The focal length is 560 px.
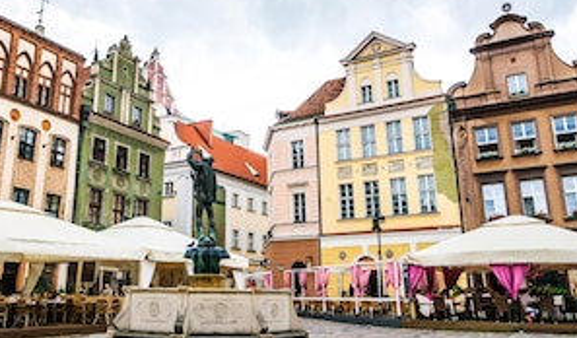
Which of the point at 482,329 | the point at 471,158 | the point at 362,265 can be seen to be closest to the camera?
the point at 482,329

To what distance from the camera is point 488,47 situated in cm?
2931

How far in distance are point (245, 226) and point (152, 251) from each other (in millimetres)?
29027

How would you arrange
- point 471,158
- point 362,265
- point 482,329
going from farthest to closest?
point 471,158 → point 362,265 → point 482,329

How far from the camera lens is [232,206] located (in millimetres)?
43945

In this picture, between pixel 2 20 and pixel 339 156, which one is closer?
pixel 2 20

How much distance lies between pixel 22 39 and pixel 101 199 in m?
8.56

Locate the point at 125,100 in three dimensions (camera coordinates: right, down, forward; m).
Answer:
(-8.94, -3.77, 29.84)

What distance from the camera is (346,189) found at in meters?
31.3

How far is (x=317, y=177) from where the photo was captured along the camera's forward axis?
32169 mm

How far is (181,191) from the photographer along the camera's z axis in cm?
4100

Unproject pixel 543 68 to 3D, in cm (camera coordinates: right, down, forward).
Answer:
(1211, -489, 2825)

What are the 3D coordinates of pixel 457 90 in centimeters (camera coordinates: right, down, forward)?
(851, -409, 2964)

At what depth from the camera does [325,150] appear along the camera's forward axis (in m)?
32.2

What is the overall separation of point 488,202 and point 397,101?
269 inches

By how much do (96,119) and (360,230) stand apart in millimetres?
14758

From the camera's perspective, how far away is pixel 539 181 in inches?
1074

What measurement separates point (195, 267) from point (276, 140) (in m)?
22.0

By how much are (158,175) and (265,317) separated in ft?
69.8

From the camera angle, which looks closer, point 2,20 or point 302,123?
point 2,20

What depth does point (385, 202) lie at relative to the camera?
98.5 feet

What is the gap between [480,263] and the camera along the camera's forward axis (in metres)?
16.9

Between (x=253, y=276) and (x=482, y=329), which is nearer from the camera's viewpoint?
(x=482, y=329)
